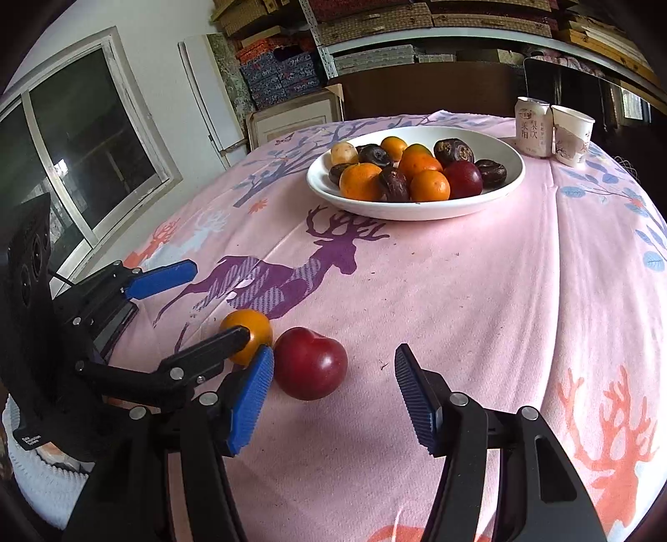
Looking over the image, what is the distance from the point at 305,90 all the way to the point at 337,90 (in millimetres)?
295

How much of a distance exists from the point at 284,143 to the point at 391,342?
2.043 ft

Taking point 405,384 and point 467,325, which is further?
point 467,325

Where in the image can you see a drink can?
(532, 126)

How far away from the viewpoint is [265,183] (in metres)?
0.405

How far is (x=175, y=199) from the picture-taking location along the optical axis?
3.681 feet

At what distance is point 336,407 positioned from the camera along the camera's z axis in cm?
13.2

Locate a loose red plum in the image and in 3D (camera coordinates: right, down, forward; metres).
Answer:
(310, 362), at (-0.012, 0.038, 0.120)

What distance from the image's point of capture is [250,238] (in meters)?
0.288

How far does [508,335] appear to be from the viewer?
0.126 meters

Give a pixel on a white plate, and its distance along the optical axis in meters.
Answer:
(506, 187), 0.169 meters

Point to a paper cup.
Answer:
[571,133]

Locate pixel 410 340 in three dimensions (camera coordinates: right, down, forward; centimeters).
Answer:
(4.5, 3.4, 14.9)

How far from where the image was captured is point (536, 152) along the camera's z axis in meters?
0.256

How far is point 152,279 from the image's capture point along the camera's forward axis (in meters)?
0.153

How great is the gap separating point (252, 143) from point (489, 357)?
163.6 cm

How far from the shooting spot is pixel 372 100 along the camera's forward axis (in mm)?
971

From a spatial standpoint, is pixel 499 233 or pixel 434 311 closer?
pixel 434 311

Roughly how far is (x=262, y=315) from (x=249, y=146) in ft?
5.399

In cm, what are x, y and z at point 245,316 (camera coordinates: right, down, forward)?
(-5.7, 2.0, 15.7)

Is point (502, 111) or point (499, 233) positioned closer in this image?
point (499, 233)
